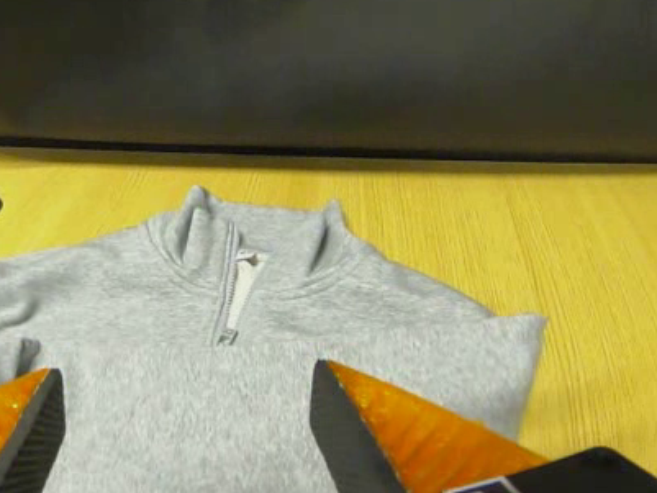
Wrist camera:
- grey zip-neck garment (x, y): <176, 408>
